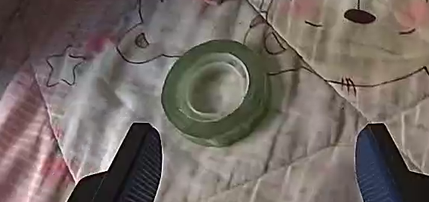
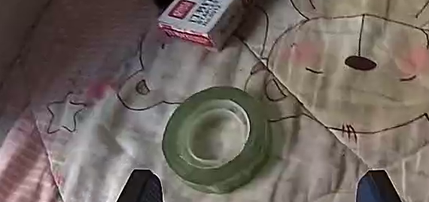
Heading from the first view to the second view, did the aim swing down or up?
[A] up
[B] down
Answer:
A
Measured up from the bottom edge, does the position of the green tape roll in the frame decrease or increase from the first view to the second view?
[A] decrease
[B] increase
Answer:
A
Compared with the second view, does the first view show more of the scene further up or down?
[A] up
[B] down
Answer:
B
